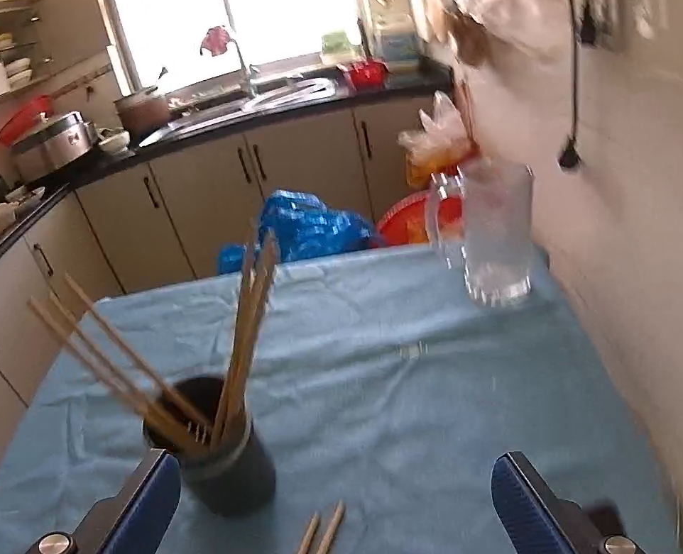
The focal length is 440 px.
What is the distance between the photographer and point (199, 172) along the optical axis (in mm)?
1462

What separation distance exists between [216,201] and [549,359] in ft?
4.434

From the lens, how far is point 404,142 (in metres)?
1.247

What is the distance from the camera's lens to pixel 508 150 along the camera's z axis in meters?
0.935

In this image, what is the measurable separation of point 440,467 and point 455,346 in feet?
0.478

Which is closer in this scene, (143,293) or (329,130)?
(143,293)

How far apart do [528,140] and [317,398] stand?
68.6cm

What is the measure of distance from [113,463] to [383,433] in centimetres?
28.2

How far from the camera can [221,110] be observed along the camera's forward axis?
1665mm

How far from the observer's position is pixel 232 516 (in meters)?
0.313

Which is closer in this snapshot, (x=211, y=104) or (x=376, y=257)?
(x=376, y=257)

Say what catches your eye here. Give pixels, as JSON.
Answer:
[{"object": "glass mug", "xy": [493, 242]}]

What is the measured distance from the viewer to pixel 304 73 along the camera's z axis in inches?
68.08

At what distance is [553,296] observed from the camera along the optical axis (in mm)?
477

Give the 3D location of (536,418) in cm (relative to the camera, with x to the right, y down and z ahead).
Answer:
(17.5, 12.2, 34.6)

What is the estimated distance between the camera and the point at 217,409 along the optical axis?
32.1 centimetres

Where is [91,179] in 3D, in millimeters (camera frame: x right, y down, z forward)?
(-941, -399, 1444)

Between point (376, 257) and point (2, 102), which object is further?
point (2, 102)
